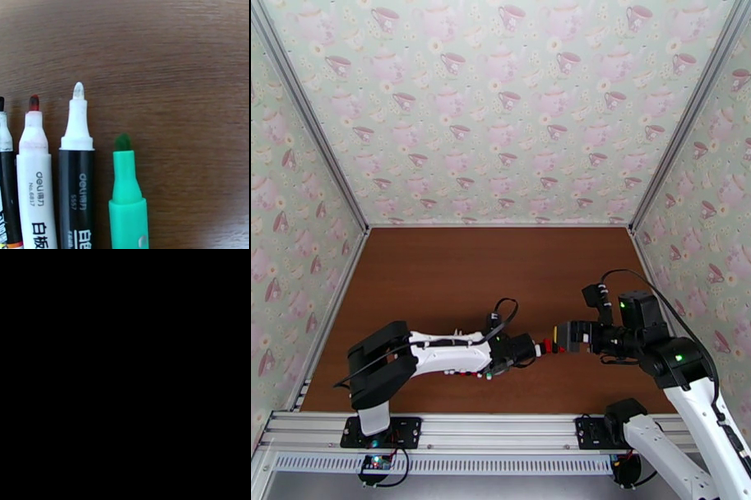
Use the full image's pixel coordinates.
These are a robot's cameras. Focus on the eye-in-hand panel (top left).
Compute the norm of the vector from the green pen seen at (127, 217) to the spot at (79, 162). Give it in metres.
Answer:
0.027 meters
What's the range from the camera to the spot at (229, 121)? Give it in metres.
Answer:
0.096 meters
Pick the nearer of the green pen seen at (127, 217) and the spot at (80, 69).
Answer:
The green pen seen at (127, 217)
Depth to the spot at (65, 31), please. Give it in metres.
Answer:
0.110 meters
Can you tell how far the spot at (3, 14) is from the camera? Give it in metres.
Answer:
0.117 meters
